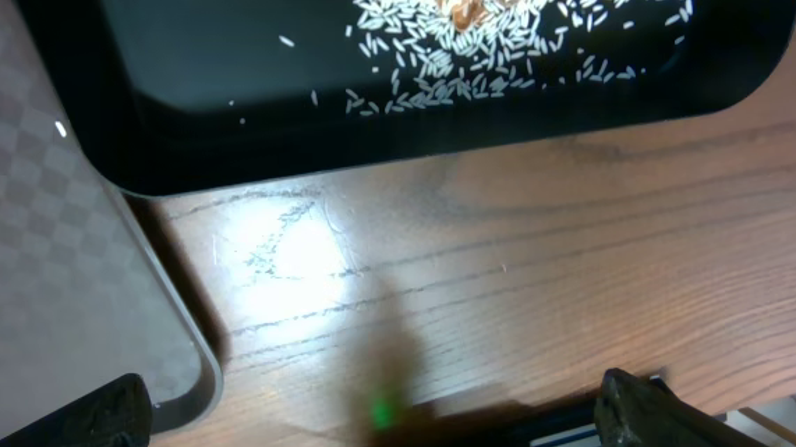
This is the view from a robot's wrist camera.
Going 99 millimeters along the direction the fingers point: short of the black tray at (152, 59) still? yes
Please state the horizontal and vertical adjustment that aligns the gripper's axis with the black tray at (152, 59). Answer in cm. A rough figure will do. left by 9 centimeters, up by 6 centimeters
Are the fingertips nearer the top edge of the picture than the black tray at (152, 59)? no
